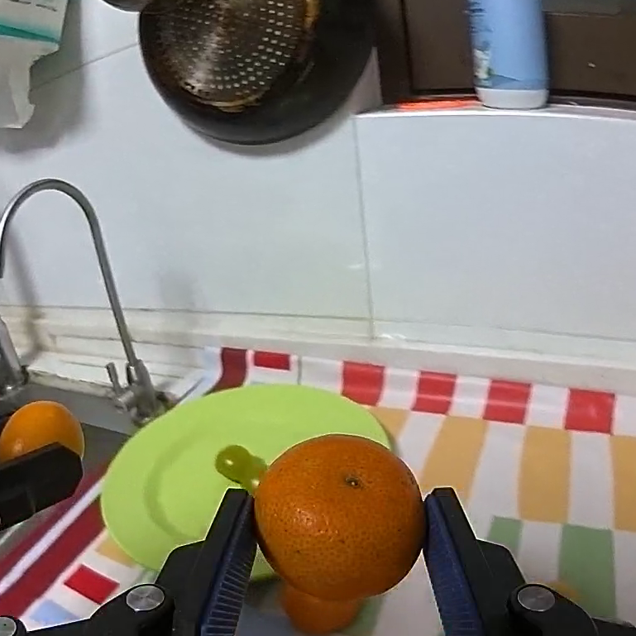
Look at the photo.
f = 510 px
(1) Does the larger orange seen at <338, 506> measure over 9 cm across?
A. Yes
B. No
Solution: B
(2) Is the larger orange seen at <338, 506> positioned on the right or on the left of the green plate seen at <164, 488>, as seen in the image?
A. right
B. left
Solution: A
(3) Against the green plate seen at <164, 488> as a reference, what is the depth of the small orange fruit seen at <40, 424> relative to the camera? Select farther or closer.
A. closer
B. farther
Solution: A
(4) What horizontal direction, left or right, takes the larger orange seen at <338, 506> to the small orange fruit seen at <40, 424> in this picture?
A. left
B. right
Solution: A
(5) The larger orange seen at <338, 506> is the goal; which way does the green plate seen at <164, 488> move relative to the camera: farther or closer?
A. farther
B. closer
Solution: B
